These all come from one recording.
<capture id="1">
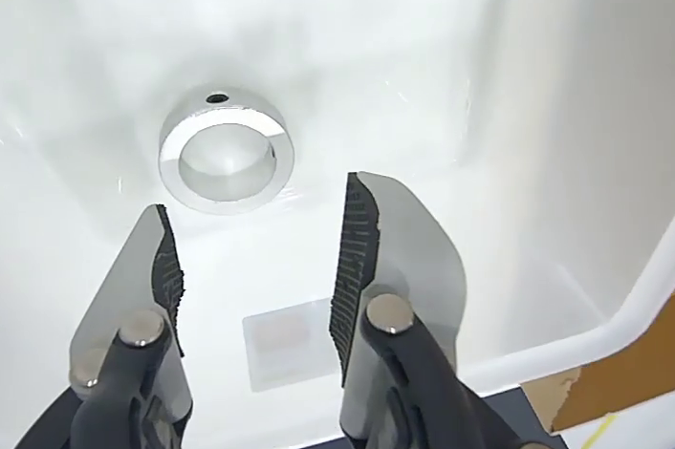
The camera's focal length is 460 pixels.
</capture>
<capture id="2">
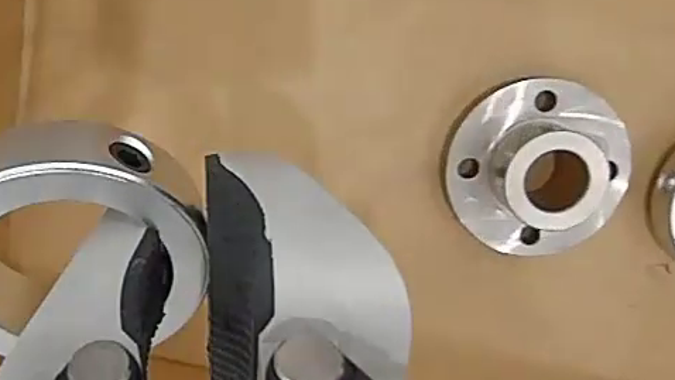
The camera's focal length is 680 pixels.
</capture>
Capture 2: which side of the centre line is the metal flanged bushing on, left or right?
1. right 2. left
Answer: 1
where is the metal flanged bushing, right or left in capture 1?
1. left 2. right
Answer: 1
